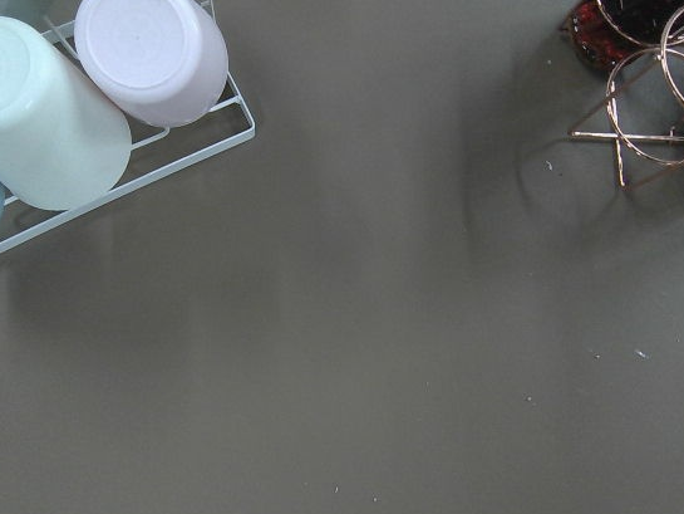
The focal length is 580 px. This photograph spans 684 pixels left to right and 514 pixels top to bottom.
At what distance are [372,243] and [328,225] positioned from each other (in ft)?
0.11

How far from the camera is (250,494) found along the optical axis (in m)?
0.38

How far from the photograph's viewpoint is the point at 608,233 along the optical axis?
0.45 m

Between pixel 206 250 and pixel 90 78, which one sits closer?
pixel 90 78

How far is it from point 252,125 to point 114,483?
26.0 centimetres

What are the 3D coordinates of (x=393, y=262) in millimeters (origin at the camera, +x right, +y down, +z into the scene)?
(37, 4, 425)

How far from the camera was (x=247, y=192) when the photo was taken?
42.1cm

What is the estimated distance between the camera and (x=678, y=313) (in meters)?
0.45

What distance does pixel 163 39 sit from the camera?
28.4 centimetres

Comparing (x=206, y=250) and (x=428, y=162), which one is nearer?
(x=206, y=250)

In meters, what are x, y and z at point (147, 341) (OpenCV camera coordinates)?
(-0.133, 0.057, 0.392)

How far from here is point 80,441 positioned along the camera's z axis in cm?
37.4

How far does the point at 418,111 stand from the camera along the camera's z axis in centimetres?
45.1

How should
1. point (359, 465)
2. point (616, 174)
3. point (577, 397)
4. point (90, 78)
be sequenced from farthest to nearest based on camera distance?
1. point (616, 174)
2. point (577, 397)
3. point (359, 465)
4. point (90, 78)

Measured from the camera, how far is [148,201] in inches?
16.17

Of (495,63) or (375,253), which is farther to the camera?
(495,63)

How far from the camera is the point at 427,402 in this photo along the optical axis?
0.41 meters

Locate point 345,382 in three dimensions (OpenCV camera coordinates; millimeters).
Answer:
(3, 87, 404)

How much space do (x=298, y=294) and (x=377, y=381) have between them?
0.270 ft

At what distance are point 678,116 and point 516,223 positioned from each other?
0.17m

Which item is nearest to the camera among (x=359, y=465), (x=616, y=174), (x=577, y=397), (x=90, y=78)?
(x=90, y=78)

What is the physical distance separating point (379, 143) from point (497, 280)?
134 millimetres

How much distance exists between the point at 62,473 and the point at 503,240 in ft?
1.13
